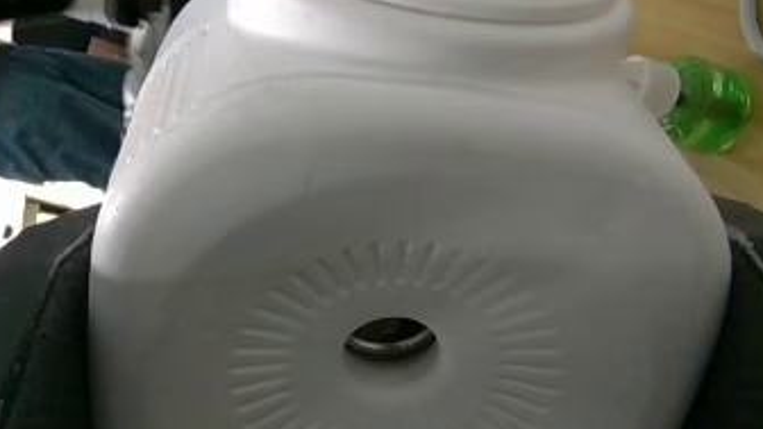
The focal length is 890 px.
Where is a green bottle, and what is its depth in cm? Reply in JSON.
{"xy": [705, 121], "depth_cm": 41.4}
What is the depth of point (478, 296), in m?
0.076
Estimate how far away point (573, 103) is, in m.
0.072
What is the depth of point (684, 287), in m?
0.075
